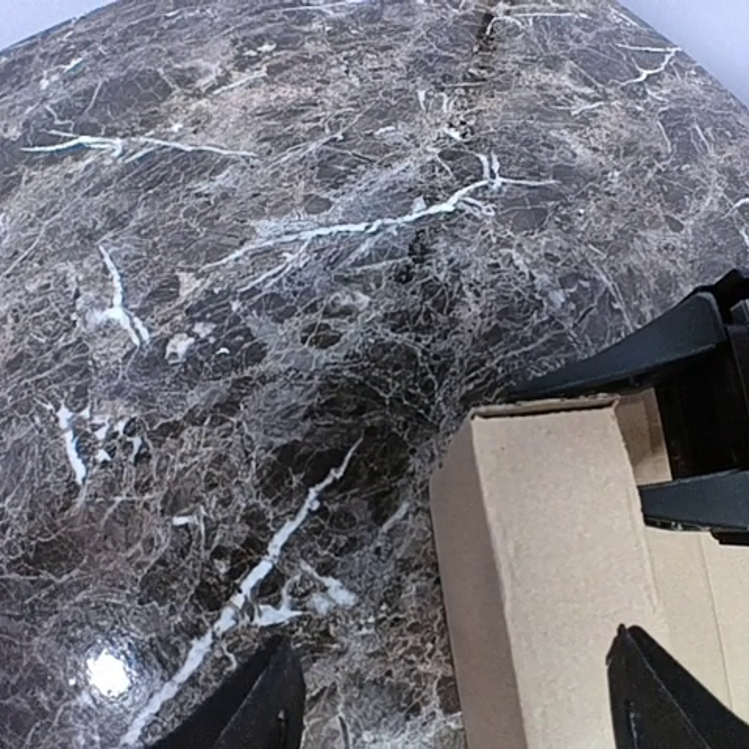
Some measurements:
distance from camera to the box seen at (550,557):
143mm
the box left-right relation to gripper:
right
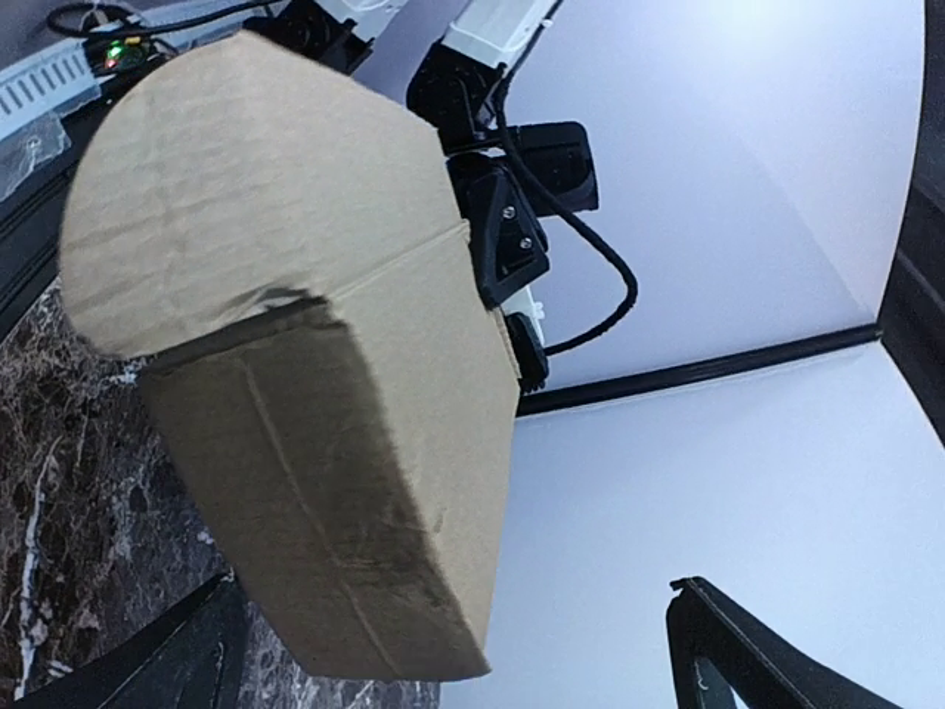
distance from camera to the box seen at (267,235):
72mm
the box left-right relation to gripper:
left
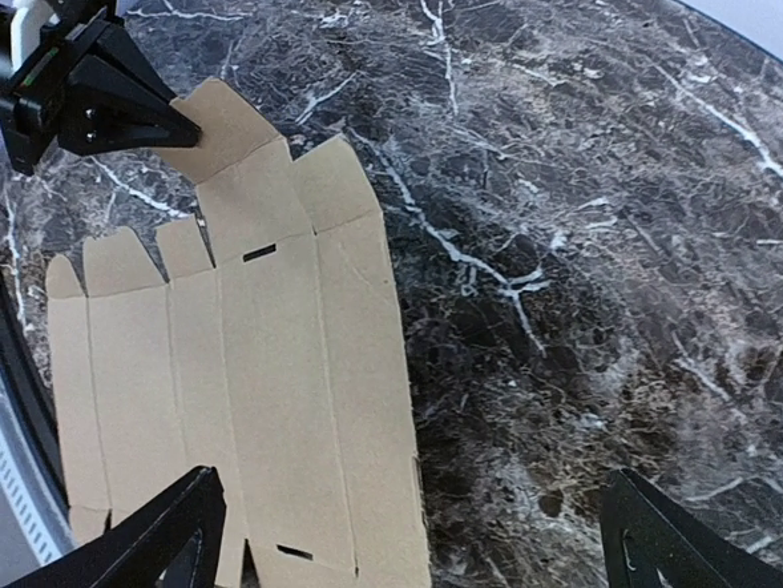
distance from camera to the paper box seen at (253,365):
254mm
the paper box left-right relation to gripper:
left
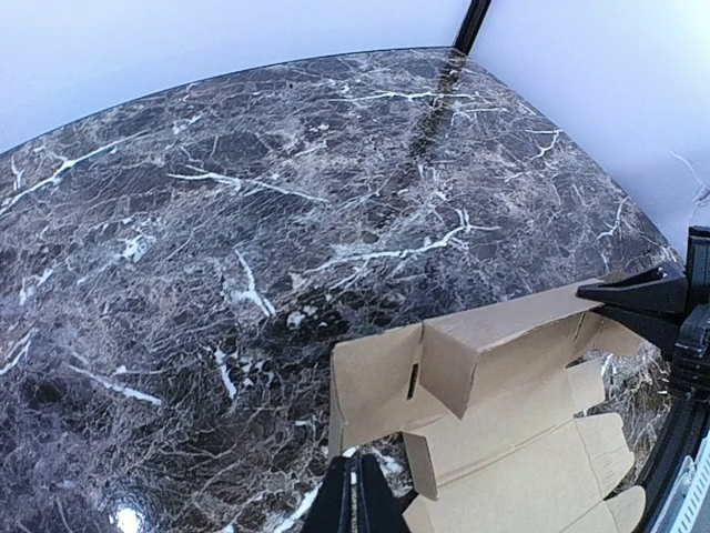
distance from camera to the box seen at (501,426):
270mm
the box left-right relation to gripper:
right
